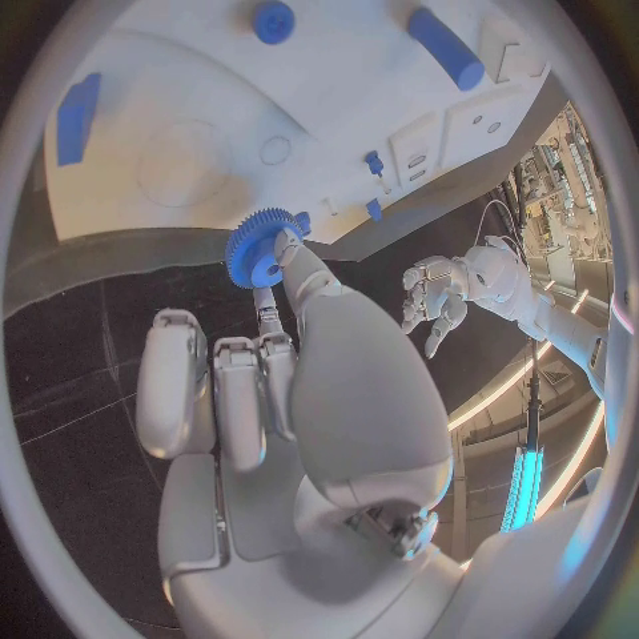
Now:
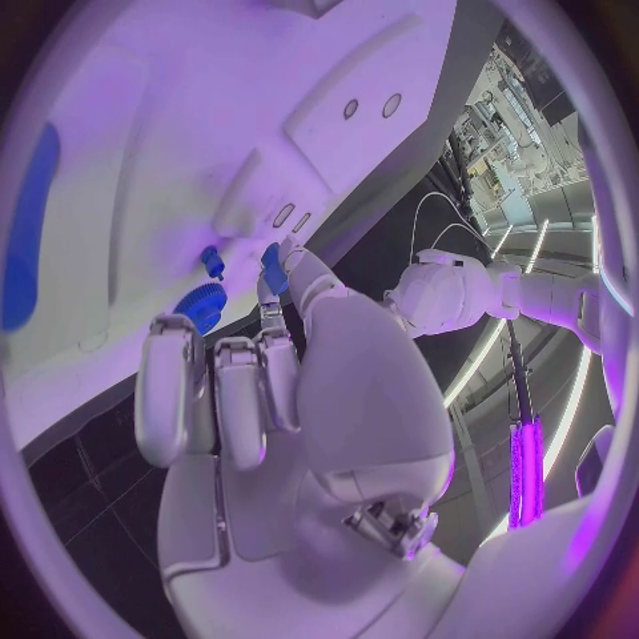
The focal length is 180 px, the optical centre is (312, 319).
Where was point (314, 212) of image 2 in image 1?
[422, 177]
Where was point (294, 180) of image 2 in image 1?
[430, 146]
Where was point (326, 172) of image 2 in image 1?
[445, 152]
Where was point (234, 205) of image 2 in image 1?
[407, 139]
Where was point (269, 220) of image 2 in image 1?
[407, 162]
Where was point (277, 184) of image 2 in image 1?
[425, 142]
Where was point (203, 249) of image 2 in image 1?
[370, 153]
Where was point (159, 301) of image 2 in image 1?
[325, 169]
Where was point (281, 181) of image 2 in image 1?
[427, 142]
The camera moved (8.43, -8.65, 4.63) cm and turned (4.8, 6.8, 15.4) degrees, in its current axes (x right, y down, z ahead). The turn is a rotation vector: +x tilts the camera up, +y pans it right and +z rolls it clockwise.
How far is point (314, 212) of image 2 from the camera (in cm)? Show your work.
Match in image 1: (422, 177)
Lens distortion: too large to triangulate
Depth by eye ≈ 18.6 cm
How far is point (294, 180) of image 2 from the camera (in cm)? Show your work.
Match in image 1: (430, 146)
Lens distortion: too large to triangulate
Depth by eye ≈ 12.2 cm
